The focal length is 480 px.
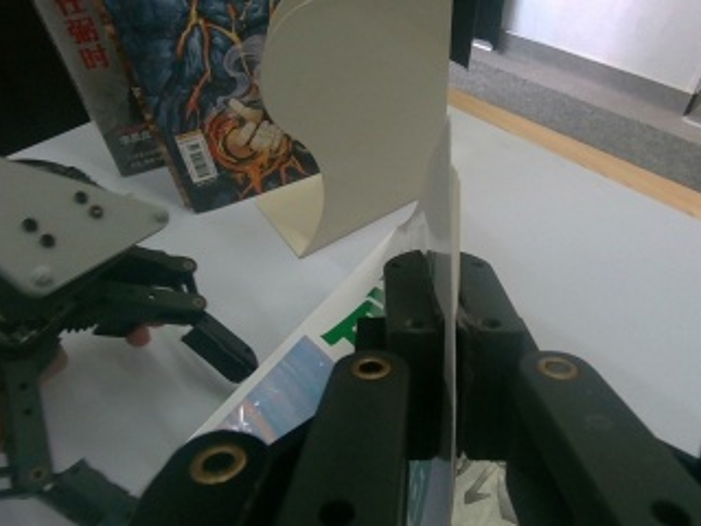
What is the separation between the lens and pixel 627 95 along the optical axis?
1571 millimetres

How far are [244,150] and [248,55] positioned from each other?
0.233 ft

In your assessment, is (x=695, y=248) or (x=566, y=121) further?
(x=566, y=121)

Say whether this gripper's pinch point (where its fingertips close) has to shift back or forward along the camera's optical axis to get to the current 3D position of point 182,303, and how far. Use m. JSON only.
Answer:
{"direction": "forward", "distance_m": 0.137}

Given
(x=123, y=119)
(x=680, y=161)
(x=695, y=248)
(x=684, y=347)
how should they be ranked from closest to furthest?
(x=684, y=347) < (x=695, y=248) < (x=123, y=119) < (x=680, y=161)

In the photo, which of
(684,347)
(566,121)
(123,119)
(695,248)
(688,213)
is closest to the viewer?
(684,347)

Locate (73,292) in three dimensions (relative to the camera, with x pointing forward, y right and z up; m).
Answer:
(0.203, -0.112, -0.012)

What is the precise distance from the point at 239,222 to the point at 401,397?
13.48 inches

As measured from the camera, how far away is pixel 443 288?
0.088 meters

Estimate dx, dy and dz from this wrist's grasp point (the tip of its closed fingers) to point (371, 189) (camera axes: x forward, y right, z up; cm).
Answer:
(23.9, -0.2, 6.2)

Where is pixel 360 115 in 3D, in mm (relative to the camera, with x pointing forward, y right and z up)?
(302, 7, 94)

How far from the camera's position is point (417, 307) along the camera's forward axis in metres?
0.089

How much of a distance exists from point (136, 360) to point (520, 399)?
29.6 cm

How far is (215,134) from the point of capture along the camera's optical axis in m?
0.376

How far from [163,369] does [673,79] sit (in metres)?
1.766

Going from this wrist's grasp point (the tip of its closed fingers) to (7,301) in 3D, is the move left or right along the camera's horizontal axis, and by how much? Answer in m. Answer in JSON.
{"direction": "left", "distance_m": 0.143}

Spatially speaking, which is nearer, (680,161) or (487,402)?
(487,402)

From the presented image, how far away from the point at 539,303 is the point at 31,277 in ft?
0.903

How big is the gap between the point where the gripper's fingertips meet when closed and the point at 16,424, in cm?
16.8

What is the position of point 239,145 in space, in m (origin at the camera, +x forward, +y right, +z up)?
(0.387, -0.087, 0.093)

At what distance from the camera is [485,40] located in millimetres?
1860

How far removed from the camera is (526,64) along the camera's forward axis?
178.5cm

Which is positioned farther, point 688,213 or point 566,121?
point 566,121

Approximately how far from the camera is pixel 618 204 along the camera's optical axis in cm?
36.4

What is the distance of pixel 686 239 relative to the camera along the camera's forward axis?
334 millimetres

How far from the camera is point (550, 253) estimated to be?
0.338 metres

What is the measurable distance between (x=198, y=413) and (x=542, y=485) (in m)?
0.256
